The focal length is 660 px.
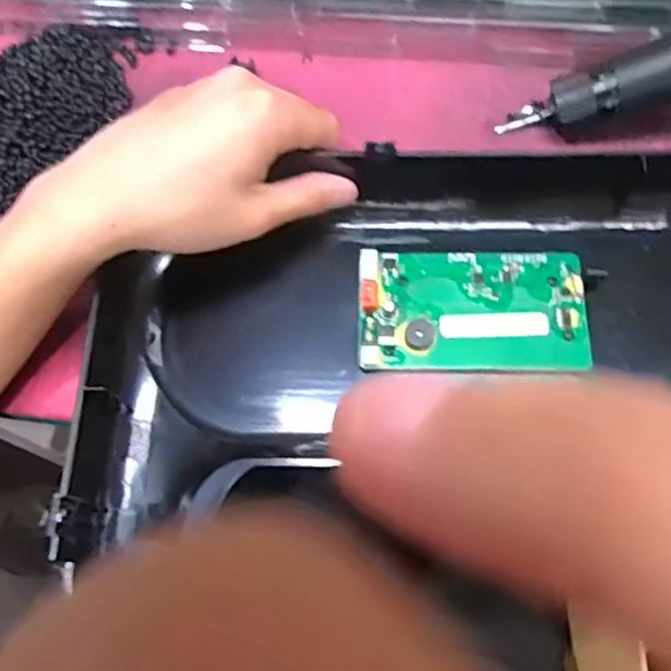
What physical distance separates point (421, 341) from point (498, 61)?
18.0 centimetres

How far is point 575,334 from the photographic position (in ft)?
1.013

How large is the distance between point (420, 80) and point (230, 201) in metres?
0.159

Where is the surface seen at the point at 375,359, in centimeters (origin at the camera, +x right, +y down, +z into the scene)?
(1.9, 1.1, 30.6)

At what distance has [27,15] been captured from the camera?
396 millimetres

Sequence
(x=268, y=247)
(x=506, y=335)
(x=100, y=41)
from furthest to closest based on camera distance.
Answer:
1. (x=100, y=41)
2. (x=268, y=247)
3. (x=506, y=335)

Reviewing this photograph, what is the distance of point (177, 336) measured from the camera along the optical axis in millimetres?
334

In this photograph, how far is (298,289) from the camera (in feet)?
1.182

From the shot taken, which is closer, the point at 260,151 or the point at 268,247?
the point at 260,151

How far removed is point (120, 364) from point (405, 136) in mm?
197

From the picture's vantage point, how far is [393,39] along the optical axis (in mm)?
381

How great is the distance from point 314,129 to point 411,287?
0.087 meters

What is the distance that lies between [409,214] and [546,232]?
6.9 cm

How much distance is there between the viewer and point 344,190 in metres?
0.323

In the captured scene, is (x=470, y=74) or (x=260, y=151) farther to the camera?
(x=470, y=74)

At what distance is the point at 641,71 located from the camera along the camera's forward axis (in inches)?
12.90

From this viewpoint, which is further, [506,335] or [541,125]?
[541,125]

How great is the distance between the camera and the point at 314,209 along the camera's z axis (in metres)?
0.318

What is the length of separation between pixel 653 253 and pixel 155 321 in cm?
24.9

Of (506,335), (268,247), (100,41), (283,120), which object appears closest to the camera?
(283,120)

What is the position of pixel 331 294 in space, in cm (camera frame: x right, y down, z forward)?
(-0.3, -2.3, 36.7)

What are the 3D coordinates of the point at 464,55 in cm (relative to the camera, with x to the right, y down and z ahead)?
(7.4, -16.0, 37.7)

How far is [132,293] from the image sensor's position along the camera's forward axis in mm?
315
